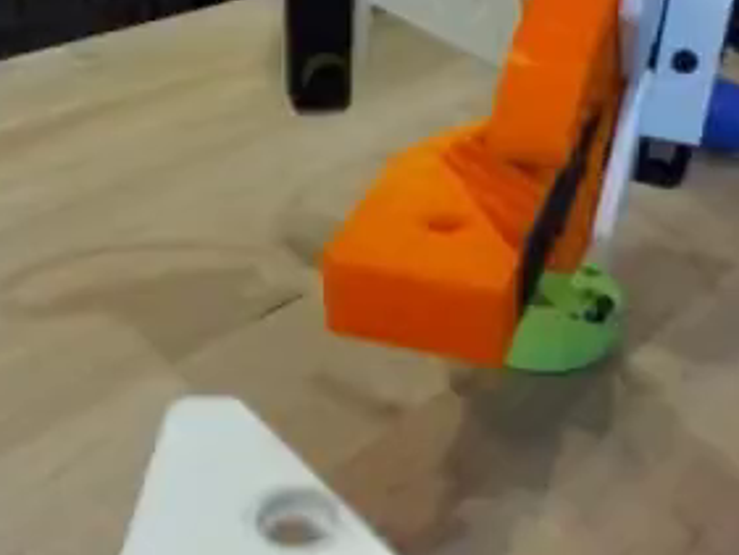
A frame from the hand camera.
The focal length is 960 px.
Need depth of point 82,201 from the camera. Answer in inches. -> about 19.8 in
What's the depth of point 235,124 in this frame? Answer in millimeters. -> about 584 mm
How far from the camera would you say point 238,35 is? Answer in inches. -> about 27.1 in
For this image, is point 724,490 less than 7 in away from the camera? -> no
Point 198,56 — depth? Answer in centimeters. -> about 65.5 cm
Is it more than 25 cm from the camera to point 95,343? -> yes
